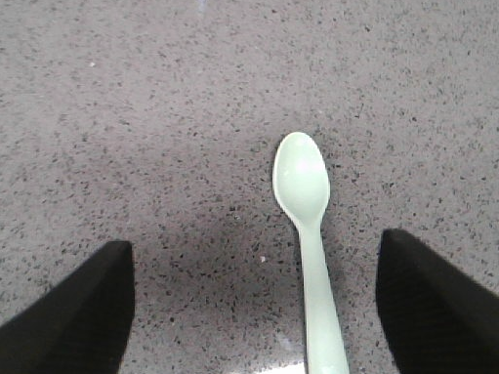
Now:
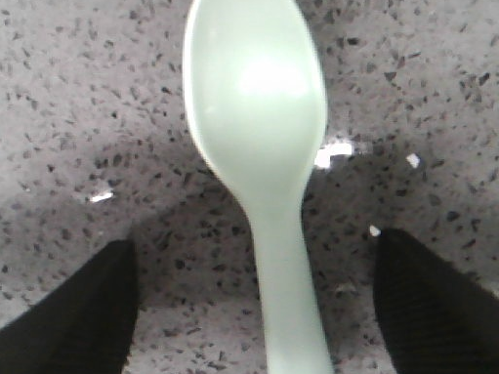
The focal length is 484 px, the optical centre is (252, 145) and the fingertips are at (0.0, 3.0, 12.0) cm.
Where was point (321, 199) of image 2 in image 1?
[327, 231]
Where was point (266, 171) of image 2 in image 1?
[304, 209]
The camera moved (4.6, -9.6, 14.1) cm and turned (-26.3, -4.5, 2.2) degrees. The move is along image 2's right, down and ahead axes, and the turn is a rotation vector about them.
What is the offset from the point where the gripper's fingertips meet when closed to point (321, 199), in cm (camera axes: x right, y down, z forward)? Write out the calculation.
Match in image 1: (327, 231)
Lens distortion: small
Without the rotation = (327, 231) rotated by (26.3, 4.5, -2.2) degrees = (369, 0)
Shift in y = 0 - 199 = -199 px
Pixels from centre = 0 - 145 = -145 px
Depth = (focal length * move down - pixels from centre * move ahead) / shift = (484 * (-9.6) - (-145) * 14.1) / (-199) = (-4646.4 - (-2044.5)) / (-199) = -2601.9 / (-199) = 13.1 cm
Right of the camera = (x - centre x) * depth / focal length = (321 - 252) * 13.1 / 484 = 1.9 cm
Down from the camera = (y - centre y) * depth / focal length = (199 - 145) * 13.1 / 484 = 1.5 cm
Offset = (right, down, depth) - fingertips = (1.9, 1.5, 13.1) - (0.0, 3.0, 12.0) = (1.9, -1.5, 1.1) cm
Is that point where the fingertips would close? no
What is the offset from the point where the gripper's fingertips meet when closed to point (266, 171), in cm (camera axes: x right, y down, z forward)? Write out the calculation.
Match in image 1: (304, 209)
Lens distortion: small
Without the rotation = (304, 209) rotated by (26.3, 4.5, -2.2) degrees = (345, -23)
Shift in y = -23 - 171 = -194 px
Pixels from centre = -23 - 145 = -168 px
Depth = (focal length * move down - pixels from centre * move ahead) / shift = (484 * (-9.6) - (-168) * 14.1) / (-194) = (-4646.4 - (-2368.8)) / (-194) = -2277.6 / (-194) = 11.7 cm
Right of the camera = (x - centre x) * depth / focal length = (266 - 252) * 11.7 / 484 = 0.3 cm
Down from the camera = (y - centre y) * depth / focal length = (171 - 145) * 11.7 / 484 = 0.6 cm
Offset = (right, down, depth) - fingertips = (0.3, 0.6, 11.7) - (0.0, 3.0, 12.0) = (0.3, -2.4, -0.3) cm
Is that point where the fingertips would close? no
